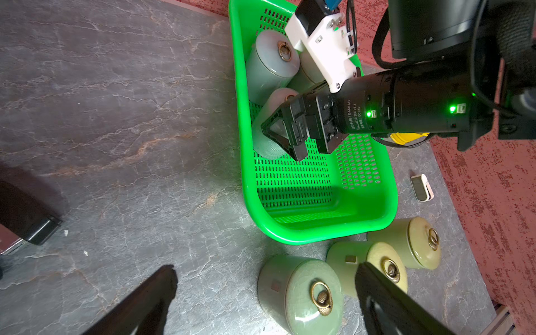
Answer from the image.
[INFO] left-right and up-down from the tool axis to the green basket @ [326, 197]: Right 0.120 m and down 0.128 m.
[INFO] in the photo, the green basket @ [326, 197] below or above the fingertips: Above.
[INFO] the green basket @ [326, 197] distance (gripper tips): 0.297 m.
